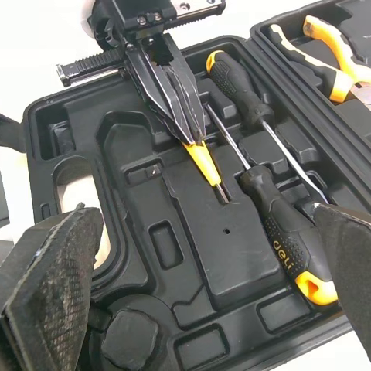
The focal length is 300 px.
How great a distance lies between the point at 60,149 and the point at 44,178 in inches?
1.57

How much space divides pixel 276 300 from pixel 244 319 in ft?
0.07

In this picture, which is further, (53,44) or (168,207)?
(53,44)

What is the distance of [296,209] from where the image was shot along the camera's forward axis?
17.4 centimetres

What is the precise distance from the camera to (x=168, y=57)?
207 mm

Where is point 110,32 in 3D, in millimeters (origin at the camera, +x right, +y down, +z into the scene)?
(-48, -99, 196)

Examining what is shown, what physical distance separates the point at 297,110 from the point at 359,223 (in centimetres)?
14.8

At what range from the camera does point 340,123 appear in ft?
0.63

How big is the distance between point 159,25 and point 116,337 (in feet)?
0.57

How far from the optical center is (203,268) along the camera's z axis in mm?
161

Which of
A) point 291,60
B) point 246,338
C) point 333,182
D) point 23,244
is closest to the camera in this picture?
point 23,244

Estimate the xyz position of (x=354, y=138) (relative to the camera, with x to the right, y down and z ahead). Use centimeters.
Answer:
(10.5, -2.9, 18.6)

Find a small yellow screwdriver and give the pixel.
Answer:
(207,166)

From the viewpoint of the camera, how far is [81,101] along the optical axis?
240 mm

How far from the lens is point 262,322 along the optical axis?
153mm

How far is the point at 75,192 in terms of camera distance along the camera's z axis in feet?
0.68

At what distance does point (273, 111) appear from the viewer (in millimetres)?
218
